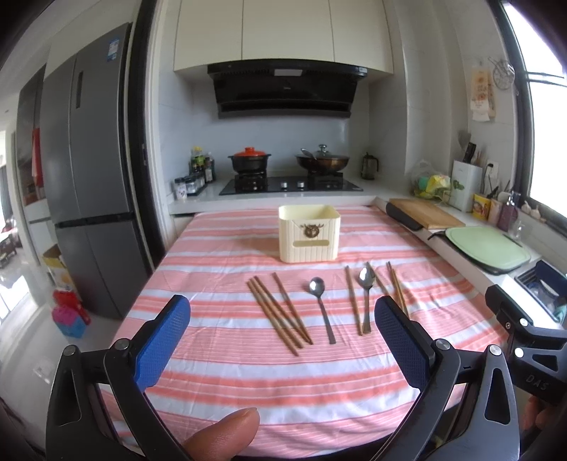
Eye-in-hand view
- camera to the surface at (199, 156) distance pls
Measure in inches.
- 50.7 inches
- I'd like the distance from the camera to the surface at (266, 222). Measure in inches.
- 33.9 inches
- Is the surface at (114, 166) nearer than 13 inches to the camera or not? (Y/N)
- N
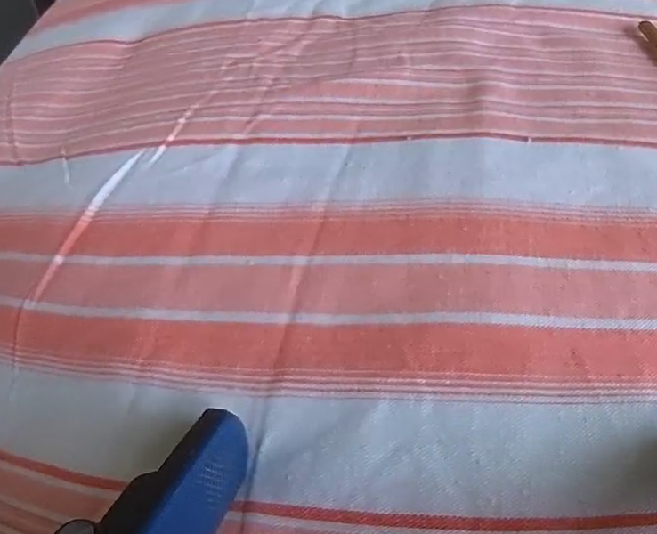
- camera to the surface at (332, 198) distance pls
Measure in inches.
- 6.1 inches
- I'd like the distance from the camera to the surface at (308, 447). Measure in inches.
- 4.5 inches
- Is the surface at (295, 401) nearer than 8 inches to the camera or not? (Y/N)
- Y
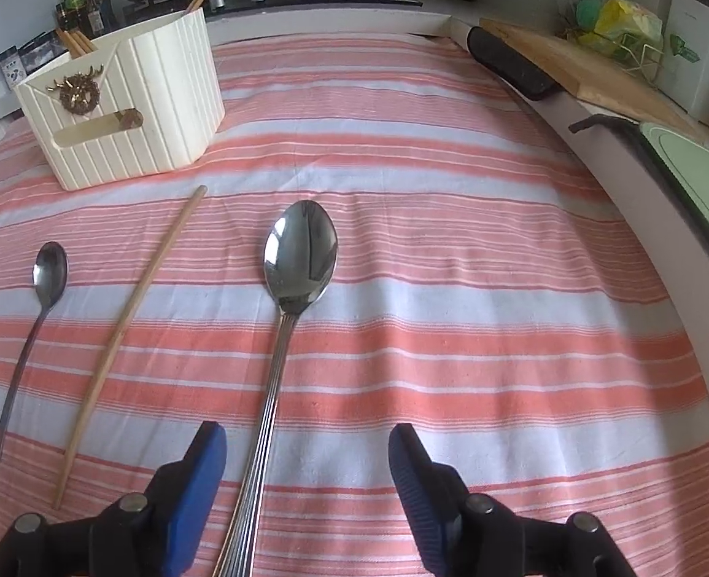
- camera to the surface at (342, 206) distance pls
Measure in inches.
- 9.8 inches
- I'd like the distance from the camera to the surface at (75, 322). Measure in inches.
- 7.3 inches
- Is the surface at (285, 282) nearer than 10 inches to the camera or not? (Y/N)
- Y
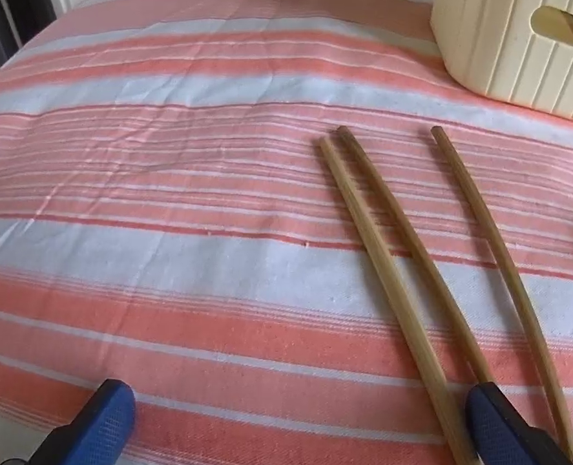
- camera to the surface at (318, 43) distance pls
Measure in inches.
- 9.1 inches
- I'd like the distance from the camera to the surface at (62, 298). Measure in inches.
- 5.1 inches
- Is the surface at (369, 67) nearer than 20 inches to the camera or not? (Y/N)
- Y
